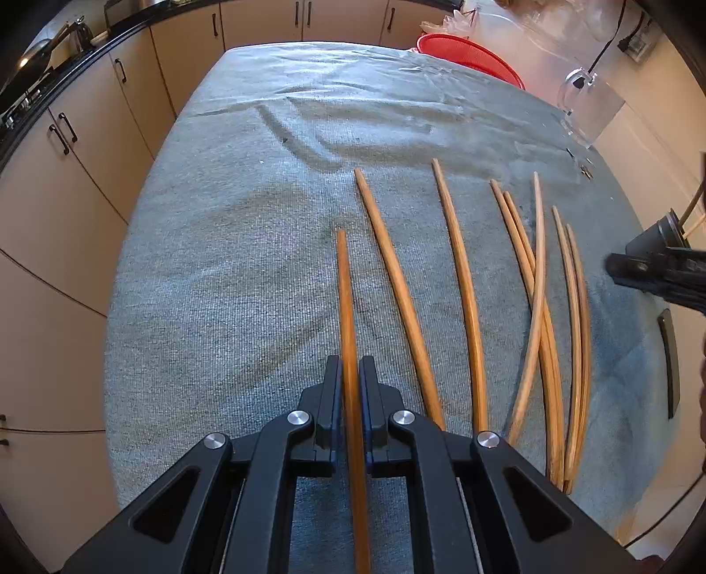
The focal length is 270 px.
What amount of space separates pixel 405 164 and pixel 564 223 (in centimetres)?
17.2

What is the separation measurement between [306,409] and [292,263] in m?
0.083

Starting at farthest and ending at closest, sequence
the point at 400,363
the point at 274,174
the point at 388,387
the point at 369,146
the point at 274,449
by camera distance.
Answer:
the point at 369,146
the point at 274,174
the point at 400,363
the point at 388,387
the point at 274,449

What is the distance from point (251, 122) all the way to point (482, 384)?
0.252 meters

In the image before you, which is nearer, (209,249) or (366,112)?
(209,249)

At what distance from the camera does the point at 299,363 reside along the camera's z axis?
125 mm

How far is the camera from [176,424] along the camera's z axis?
0.336 ft

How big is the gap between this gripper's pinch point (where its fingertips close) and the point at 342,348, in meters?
0.009

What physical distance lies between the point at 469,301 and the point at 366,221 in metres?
0.077

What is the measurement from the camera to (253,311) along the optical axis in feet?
0.427

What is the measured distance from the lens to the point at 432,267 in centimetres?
15.4

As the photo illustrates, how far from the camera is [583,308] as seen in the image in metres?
0.161

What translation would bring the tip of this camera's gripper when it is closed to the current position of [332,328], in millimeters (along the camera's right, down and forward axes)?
(-9, -18, 3)

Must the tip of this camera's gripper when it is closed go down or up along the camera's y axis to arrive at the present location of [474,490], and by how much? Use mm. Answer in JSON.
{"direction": "down", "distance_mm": 18}

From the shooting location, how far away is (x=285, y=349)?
0.414 ft

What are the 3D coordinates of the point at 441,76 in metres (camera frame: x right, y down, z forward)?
(0.129, -0.307, 0.274)

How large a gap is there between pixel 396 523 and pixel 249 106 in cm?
32.4

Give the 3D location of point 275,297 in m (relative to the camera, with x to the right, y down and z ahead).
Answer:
(-0.038, 0.002, 0.135)

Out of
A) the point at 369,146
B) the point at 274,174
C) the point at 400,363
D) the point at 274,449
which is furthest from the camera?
the point at 369,146

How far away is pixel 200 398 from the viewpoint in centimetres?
11.0

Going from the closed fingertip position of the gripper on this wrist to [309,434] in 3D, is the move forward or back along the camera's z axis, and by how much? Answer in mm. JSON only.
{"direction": "back", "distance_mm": 58}

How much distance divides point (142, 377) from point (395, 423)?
12.8 centimetres

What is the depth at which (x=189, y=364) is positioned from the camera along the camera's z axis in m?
0.115

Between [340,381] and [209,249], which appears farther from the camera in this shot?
[209,249]

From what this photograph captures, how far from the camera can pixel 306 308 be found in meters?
0.135

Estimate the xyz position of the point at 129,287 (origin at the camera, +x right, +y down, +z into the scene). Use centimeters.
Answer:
(-13.2, -0.4, 12.1)

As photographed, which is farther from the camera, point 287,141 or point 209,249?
point 287,141
